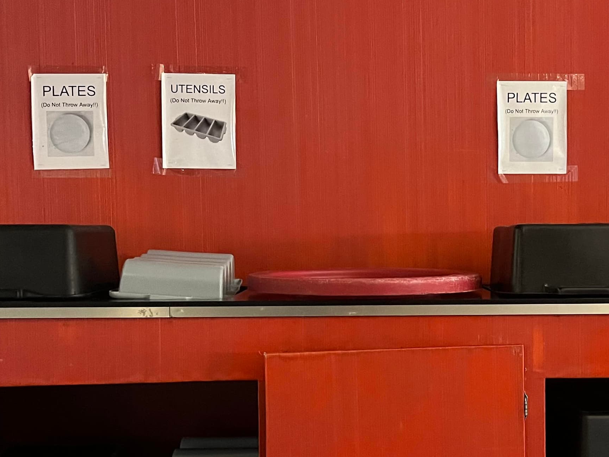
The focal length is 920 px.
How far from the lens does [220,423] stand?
286 centimetres

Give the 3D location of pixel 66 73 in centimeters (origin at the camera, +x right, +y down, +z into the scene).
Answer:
(-71, -46, 289)

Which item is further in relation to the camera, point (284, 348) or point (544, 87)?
point (544, 87)

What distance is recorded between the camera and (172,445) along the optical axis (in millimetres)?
2862

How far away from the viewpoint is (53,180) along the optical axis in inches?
114

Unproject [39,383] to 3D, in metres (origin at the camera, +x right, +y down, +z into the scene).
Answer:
(-0.62, 0.37, 2.23)

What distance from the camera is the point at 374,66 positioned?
9.33ft

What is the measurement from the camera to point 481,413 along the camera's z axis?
212cm

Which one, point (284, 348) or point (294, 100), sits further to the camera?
point (294, 100)

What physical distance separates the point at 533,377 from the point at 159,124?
1.39m

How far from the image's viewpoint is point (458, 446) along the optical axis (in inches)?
83.5

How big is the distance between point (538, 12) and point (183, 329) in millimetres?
1485

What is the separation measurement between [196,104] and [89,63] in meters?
0.34

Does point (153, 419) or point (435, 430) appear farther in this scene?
point (153, 419)

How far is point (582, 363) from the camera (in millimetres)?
2151

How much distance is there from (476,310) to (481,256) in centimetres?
68

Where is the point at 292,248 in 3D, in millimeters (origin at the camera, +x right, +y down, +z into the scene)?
(-32, 64, 2852)

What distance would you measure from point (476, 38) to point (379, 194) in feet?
1.85

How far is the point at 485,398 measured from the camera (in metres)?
2.12

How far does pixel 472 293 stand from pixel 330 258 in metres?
0.60

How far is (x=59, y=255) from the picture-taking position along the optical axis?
233 centimetres
